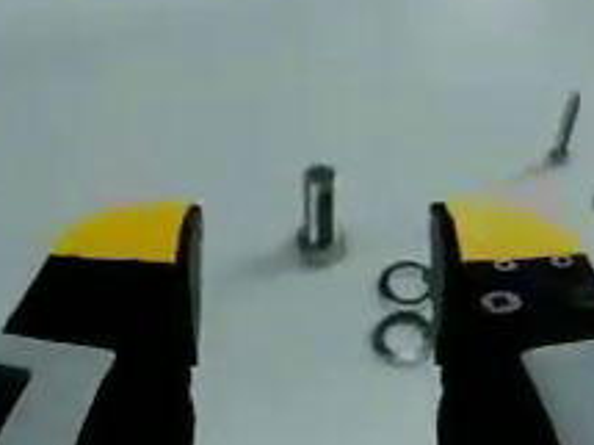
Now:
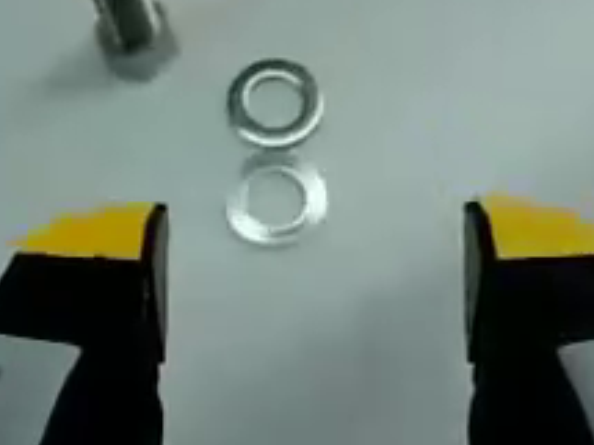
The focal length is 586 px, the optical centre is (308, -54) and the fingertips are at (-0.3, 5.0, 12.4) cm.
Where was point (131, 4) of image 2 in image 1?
[328, 216]
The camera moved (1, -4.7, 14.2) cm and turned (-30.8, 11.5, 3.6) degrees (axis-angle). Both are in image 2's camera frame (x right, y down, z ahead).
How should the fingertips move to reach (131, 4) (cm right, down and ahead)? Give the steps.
Match in image 1: (328, 216)
Lens distortion: too large to triangulate
Depth ≈ 19.9 cm
Right of the camera ≈ -6.2 cm
Down from the camera ≈ 2.0 cm
From the fingertips = (right, down, depth) − fingertips = (-6.2, 2.0, 19.9) − (-0.3, 5.0, 12.4) = (-5.9, -3.0, 7.5) cm
Between the fingers? no
